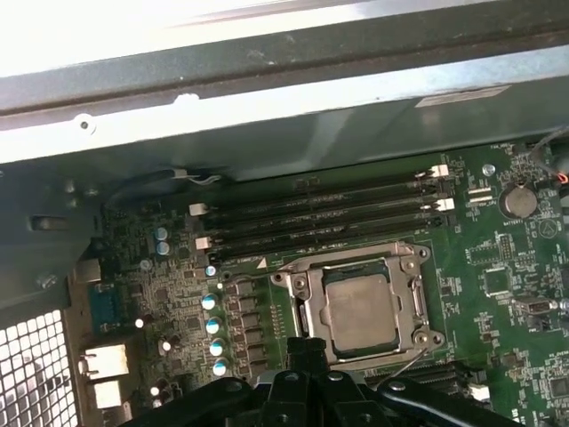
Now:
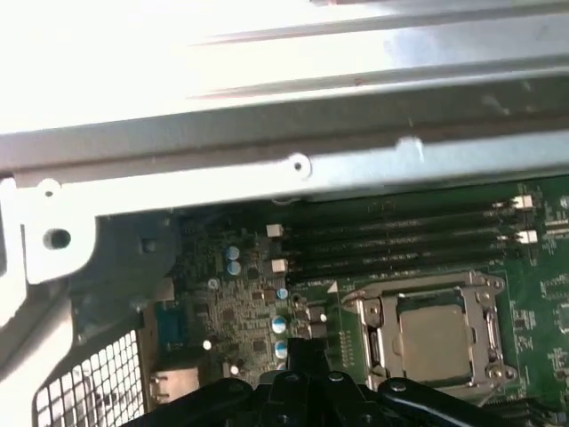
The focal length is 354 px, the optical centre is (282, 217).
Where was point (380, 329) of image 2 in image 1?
[307, 301]
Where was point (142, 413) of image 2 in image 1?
[70, 390]
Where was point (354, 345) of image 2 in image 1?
[285, 318]
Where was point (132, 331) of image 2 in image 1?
[56, 311]
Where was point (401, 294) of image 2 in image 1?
[327, 267]
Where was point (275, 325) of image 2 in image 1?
[204, 301]
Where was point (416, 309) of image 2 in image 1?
[342, 280]
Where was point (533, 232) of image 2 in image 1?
[450, 200]
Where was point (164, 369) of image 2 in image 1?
[93, 347]
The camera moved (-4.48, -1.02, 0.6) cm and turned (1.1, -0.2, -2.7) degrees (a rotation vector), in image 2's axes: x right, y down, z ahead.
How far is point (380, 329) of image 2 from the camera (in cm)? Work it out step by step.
Match in image 1: (307, 301)
Lens distortion: small
Without the rotation = (307, 301) rotated by (-1.1, 0.2, 2.7) degrees = (304, 309)
Shift in x = 304 − 380 = -76 px
Pixels from centre = 304 − 282 = 22 px
Depth = (focal length × move right − pixels from centre × move ahead) ÷ shift = (354 × (-4.48) − 22 × 0.6) ÷ (-76) = (-1585.92 − 13.2) ÷ (-76) = -1599.12 ÷ (-76) = 21.0 cm
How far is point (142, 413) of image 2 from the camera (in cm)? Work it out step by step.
Match in image 1: (70, 390)
Lens distortion: small
Without the rotation = (70, 390) rotated by (-1.1, 0.2, 2.7) degrees = (62, 388)
Shift in x = 62 − 142 = -80 px
Pixels from centre = 62 − 282 = -220 px
Depth = (focal length × move right − pixels from centre × move ahead) ÷ shift = (354 × (-4.48) − (-220) × 0.6) ÷ (-80) = (-1585.92 − (-132)) ÷ (-80) = -1453.92 ÷ (-80) = 18.2 cm
